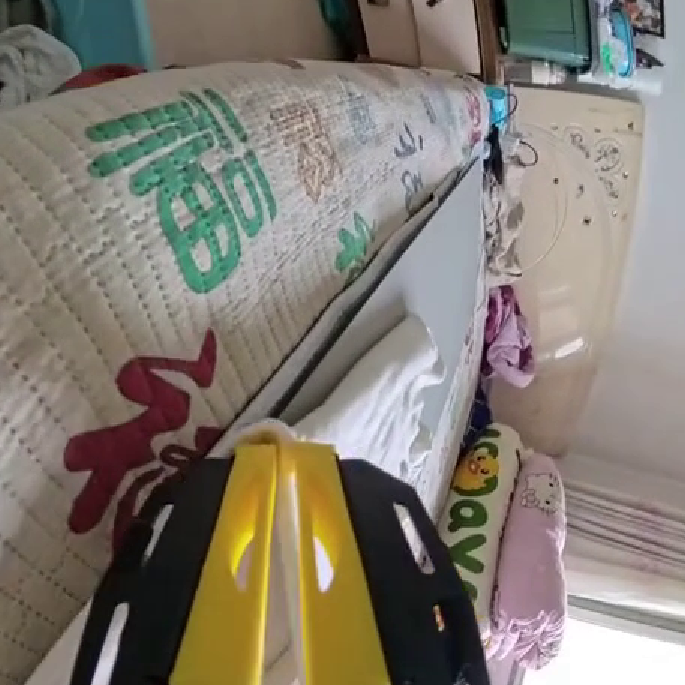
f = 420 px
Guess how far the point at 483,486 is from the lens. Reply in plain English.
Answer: It's 1.50 meters away.
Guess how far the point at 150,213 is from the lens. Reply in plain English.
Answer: It's 0.15 meters away.
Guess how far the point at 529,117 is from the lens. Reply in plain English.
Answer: It's 1.47 meters away.
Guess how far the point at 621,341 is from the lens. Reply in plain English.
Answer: It's 1.90 meters away.
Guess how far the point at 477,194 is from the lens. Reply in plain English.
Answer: It's 1.05 meters away.
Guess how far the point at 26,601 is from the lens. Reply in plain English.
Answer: It's 0.09 meters away.
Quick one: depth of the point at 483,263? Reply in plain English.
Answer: Close to 1.39 meters.
